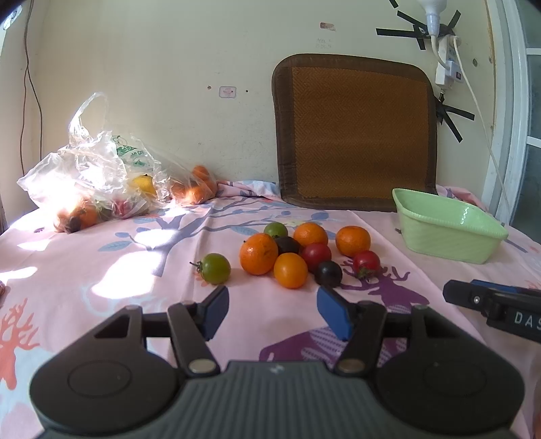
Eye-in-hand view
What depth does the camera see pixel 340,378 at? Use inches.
2.1 in
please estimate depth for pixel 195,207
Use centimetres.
40.6 cm
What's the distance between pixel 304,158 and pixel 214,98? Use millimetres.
222 mm
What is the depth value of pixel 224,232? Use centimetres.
31.5 cm
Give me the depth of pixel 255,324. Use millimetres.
175 mm
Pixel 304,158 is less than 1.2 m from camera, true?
yes
